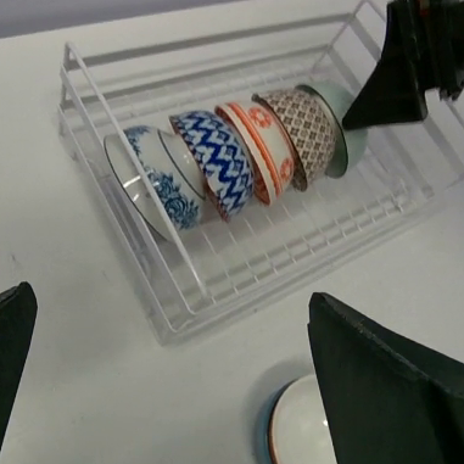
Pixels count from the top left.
Q1. Please indicate whether the green bowl at (350, 143) is to the left or right of the robot's gripper in the image.
A1. Right.

Q2. quick one: does the green bowl at (350, 143) move right or left to get to the white bowl at (165, 156)?
A2. Left.

Q3. Pretend the robot grabs the green bowl at (350, 143) and brings it to the rack at (208, 262). Does the gripper carry it left or right in the frame?
A3. Left.

Q4. Does the rack at (208, 262) need to move down or up in the image so that it reaches the white bowl at (165, 156)?
A4. Up.

Q5. If we drive the gripper forward 54 centimetres, do the fingertips stop short of the point where they'd be even with the rack at (208, 262)? (yes/no)
A5. No.

Q6. The rack at (208, 262) doesn't move. Which direction in the frame, up or down, does the green bowl at (350, 143) have to travel to reach it?
A6. Down.

